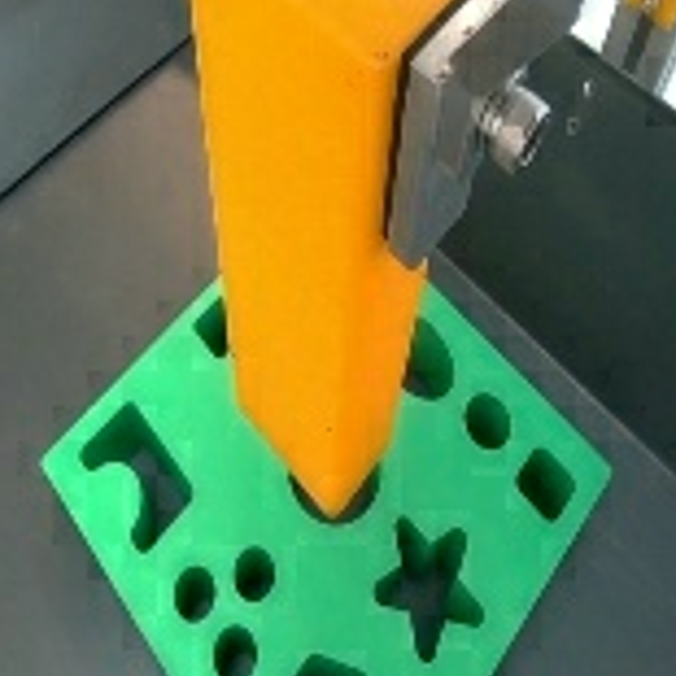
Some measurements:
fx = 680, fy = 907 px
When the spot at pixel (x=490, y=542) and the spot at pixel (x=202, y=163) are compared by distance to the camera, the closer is the spot at pixel (x=490, y=542).
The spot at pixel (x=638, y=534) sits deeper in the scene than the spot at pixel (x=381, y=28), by 32 centimeters.
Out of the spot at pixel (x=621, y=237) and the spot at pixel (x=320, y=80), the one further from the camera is the spot at pixel (x=621, y=237).
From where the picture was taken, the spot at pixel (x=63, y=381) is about 45 centimeters away.
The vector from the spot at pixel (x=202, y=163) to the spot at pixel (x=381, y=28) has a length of 44 centimeters.
